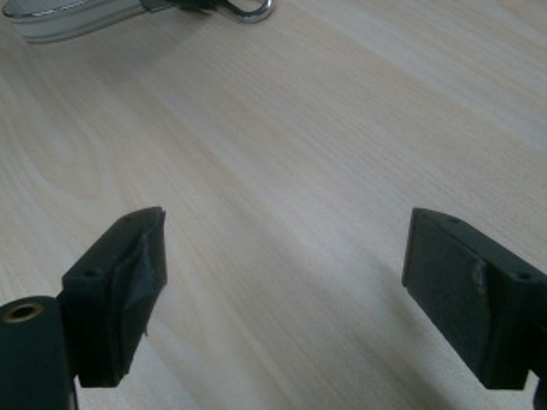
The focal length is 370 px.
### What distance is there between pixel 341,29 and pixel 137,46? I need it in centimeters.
10.1

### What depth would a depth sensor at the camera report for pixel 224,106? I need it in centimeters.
16.2

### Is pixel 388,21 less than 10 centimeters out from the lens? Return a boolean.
False

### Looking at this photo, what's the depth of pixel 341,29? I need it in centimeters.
17.2

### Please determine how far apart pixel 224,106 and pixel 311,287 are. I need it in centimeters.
8.7

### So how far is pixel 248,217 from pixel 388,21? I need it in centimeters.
11.2

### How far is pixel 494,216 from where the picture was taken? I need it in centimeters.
12.9

